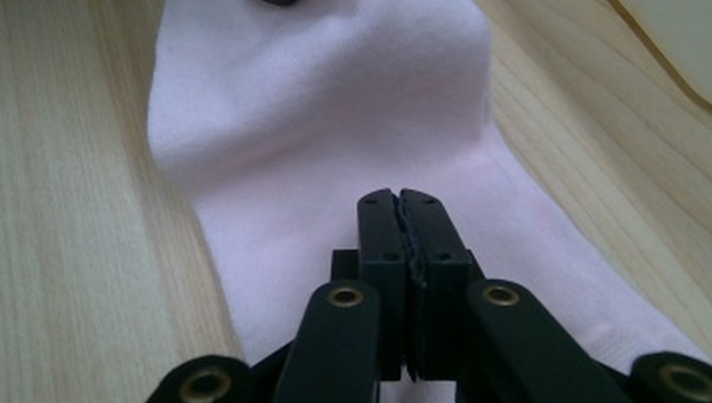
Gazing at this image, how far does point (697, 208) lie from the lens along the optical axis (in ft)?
0.41

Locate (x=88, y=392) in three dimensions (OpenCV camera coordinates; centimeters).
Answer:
(-6.1, 4.3, 9.9)

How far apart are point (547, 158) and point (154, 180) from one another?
0.11 meters

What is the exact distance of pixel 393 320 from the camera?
0.230 ft

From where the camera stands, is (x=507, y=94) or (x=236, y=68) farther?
(x=507, y=94)

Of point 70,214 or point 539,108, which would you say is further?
point 539,108

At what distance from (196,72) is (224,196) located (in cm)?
3.2

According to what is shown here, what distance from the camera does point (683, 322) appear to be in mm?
111

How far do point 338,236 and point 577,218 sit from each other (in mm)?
70

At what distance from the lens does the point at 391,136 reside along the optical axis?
104 mm

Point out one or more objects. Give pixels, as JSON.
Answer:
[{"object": "sock", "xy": [336, 106]}]

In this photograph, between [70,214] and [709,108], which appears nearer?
[70,214]

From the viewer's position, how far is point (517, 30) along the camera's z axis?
150 millimetres

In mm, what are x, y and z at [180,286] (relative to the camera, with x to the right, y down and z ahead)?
(-44, 21, 110)

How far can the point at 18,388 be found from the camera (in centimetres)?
9.9

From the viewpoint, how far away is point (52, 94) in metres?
0.13

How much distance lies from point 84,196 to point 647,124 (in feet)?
0.56

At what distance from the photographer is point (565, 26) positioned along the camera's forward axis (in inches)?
5.98
